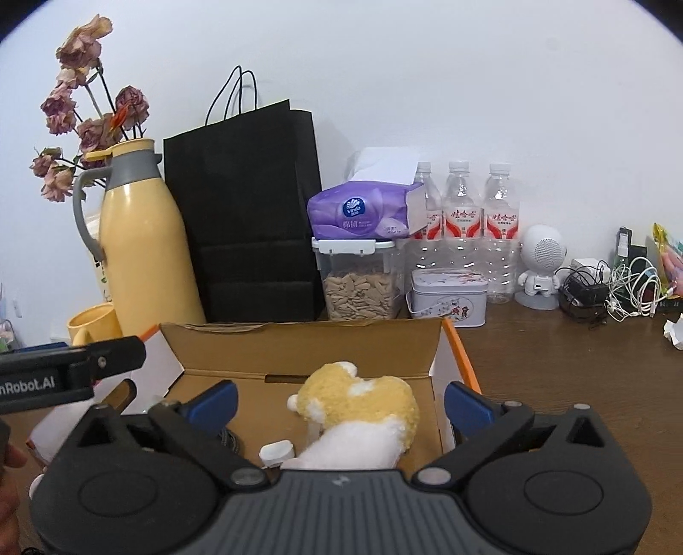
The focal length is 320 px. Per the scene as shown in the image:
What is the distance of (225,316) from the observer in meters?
0.518

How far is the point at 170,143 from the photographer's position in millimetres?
427

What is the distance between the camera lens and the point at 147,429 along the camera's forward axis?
7.3 centimetres

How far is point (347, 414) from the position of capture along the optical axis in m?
0.213

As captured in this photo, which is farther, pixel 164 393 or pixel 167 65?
pixel 167 65

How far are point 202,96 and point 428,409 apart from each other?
65.1 centimetres

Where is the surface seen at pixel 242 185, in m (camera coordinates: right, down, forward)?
(-0.147, -0.181, 0.428)

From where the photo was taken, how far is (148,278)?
0.368 meters

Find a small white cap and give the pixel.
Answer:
(278, 453)

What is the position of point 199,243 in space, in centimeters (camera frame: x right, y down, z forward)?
(-23.7, -10.8, 48.3)

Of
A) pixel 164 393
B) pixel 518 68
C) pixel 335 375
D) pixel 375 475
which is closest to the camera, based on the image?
pixel 375 475

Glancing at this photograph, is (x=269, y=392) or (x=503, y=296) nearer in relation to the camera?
(x=269, y=392)

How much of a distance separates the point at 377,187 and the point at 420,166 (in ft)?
0.344

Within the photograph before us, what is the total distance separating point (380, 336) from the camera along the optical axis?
308 mm

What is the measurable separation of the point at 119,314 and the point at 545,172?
71.5cm

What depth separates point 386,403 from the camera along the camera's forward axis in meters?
0.211

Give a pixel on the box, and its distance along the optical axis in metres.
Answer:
(299, 337), 0.320 metres

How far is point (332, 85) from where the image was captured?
0.439m

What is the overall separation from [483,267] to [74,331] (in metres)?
0.639
